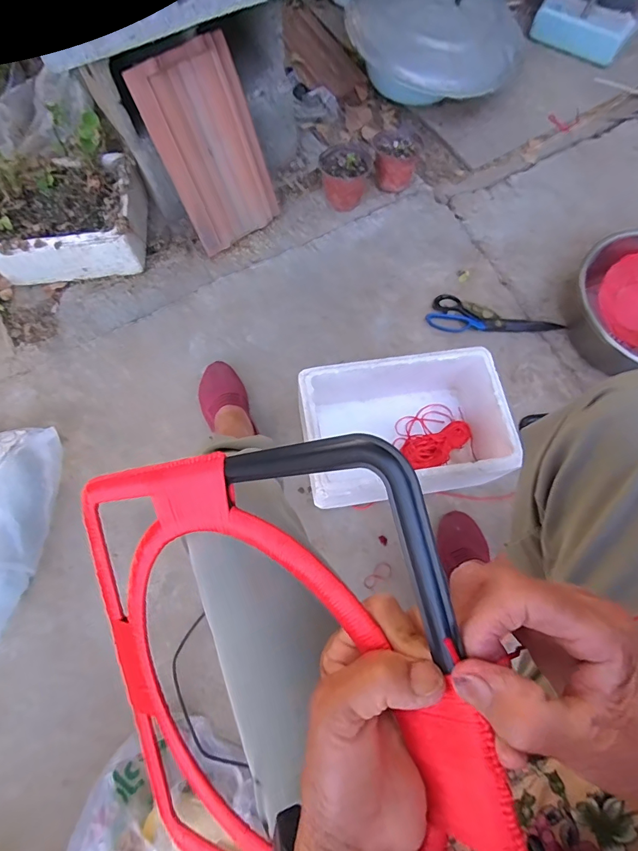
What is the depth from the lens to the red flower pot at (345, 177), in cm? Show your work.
Edges: (345, 143), (345, 211)
Real size across the view ≈ 16.4 cm
Size in pixels = 211 − 143 = 68 px
Focal length ≈ 420 px
Distance from the camera = focal length × real size / size in pixels = 420 × 16.4 / 68 = 101.3 cm
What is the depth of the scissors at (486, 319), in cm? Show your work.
Edges: (436, 296), (562, 329)
Real size across the view ≈ 28.5 cm
Size in pixels = √((562 − 436)² + (329 − 296)²) = 130 px
Distance from the camera = focal length × real size / size in pixels = 420 × 28.5 / 130 = 92.1 cm
